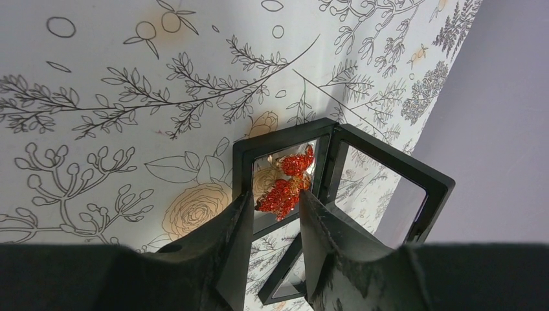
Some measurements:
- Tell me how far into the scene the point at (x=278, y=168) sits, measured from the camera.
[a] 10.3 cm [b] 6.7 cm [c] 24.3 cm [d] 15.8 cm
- d
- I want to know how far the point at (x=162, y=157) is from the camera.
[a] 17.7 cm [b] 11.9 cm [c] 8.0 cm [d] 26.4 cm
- b
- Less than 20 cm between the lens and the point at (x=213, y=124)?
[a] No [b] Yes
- b
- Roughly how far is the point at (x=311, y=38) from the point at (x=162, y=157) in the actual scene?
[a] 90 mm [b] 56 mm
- a
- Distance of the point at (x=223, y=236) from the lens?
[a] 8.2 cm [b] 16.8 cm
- a
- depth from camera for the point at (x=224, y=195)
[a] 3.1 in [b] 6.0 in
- b
